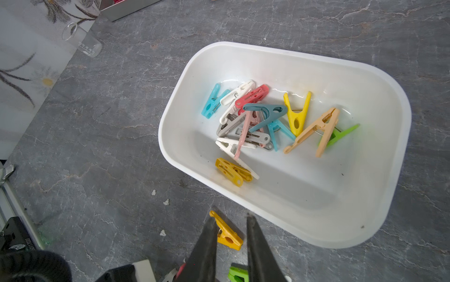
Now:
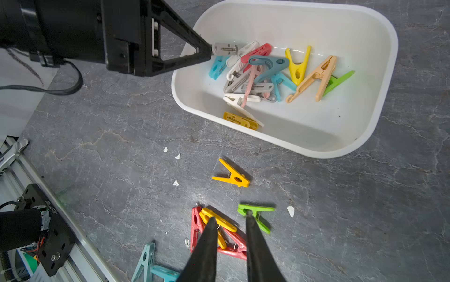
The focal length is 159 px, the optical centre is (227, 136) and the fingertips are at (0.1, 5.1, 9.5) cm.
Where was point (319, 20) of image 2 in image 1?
[320, 71]
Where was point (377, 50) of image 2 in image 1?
[386, 113]
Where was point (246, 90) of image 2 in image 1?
[240, 139]
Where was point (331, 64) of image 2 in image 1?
[333, 118]
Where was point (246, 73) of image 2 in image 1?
[241, 116]
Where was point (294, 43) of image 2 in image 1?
[293, 87]
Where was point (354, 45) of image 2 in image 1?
[359, 99]
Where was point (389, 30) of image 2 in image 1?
[400, 97]
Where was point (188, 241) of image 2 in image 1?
out of view
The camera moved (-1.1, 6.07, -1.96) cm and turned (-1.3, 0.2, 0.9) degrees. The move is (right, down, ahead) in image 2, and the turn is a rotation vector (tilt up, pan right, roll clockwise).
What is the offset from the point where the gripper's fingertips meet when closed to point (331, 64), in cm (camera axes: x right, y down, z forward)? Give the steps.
In image 1: (333, 118)
Lens distortion: small, but non-square pixels can throw off triangulation
Depth ≈ 20.5 cm
Right of the camera ≈ 13.3 cm
Down from the camera ≈ -8.6 cm
Offset = (right, down, depth) − fingertips = (13.3, -8.6, 20.5) − (0.1, 5.1, 9.5) = (13.2, -13.7, 11.0) cm
Would closing now pinch that exact spot? no
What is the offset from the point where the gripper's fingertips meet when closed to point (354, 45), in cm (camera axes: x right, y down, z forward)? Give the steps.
In image 1: (359, 99)
Lens distortion: small, but non-square pixels can throw off triangulation
Depth ≈ 19.6 cm
Right of the camera ≈ 15.6 cm
Down from the camera ≈ -10.5 cm
Offset = (right, down, depth) − fingertips = (15.6, -10.5, 19.6) − (0.1, 5.1, 9.5) = (15.5, -15.6, 10.1) cm
Would closing now pinch that exact spot? no
